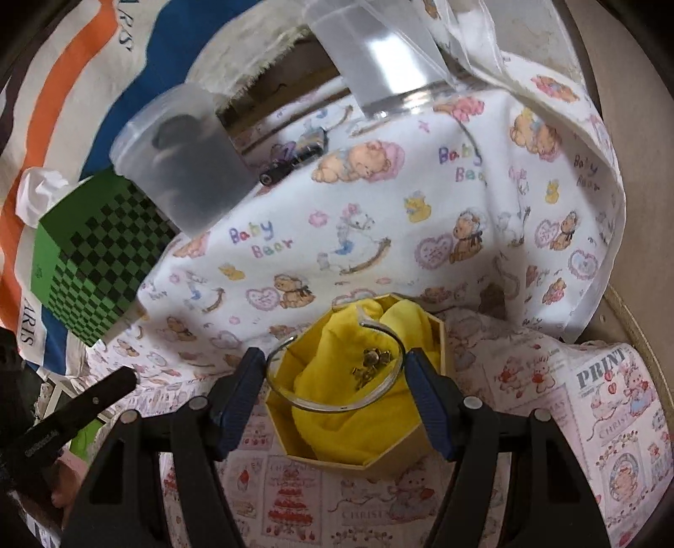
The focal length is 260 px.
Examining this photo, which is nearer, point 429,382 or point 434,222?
point 429,382

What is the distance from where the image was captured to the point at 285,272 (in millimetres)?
172

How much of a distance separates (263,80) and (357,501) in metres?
0.413

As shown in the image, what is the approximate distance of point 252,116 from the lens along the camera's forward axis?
22.4cm

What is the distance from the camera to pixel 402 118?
115 millimetres

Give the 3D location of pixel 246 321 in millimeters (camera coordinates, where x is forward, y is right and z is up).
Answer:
(211, -76, -32)

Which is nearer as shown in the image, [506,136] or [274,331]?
[506,136]

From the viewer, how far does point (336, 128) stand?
174mm

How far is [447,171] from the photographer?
12.3 centimetres

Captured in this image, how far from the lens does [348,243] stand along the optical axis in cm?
14.9

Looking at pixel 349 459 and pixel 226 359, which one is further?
pixel 226 359

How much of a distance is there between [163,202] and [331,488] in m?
0.238

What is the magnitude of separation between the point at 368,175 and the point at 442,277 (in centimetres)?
9.0

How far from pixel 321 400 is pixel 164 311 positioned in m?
0.165

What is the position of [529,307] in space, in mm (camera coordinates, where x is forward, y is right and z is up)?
(194, 185, -23)

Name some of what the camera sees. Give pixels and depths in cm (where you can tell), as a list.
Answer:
- bear-print cloth (379,236): 14.6 cm
- clear open bangle (337,407)
- octagonal yellow box (337,458): 11.9 cm

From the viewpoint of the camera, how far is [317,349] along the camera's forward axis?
20.4 cm

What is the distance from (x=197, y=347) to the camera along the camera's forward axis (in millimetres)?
238
